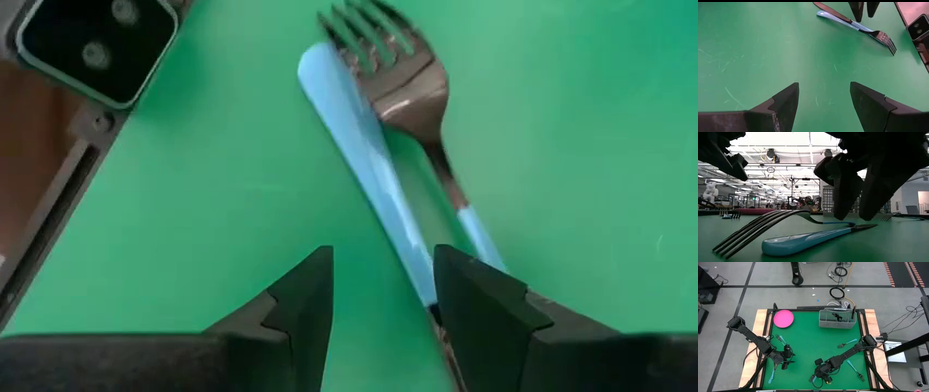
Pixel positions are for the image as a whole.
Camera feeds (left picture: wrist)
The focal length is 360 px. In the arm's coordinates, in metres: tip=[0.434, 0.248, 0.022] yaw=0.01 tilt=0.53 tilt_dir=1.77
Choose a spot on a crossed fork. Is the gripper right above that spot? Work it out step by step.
Crossed fork: at (409, 93)
Spot straight below the gripper: (385, 257)
Error right in the image ≈ 0.009 m
Error up in the image ≈ 0.051 m
Image right, in the arm's axes = (cos(yaw), sin(yaw)) = (cos(0.01), sin(0.01)) = (1.000, 0.010)
Image up, in the arm's axes = (-sin(yaw), cos(yaw)) = (-0.010, 1.000)
Move = error right × image right + error up × image up = 0.009 × (1.000, 0.010) + 0.051 × (-0.010, 1.000) = (0.008, 0.051) m
Goal = tip + move = (0.434, 0.248) + (0.008, 0.051) = (0.442, 0.299) m
Length of the move = √(0.008² + 0.051²) = 0.052 m
Lined up (within 0.02 m)? 0.052 ≥ 0.02, so no
